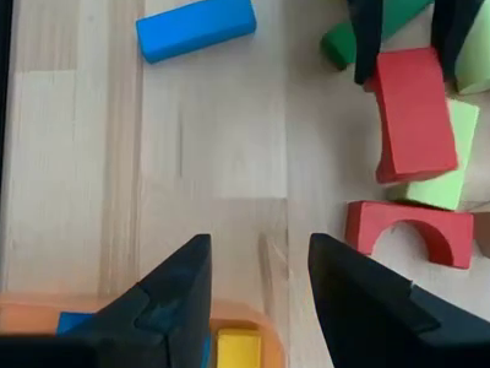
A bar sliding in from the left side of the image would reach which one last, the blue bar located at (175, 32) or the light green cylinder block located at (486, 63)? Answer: the light green cylinder block
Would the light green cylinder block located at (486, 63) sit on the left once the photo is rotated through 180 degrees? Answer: yes
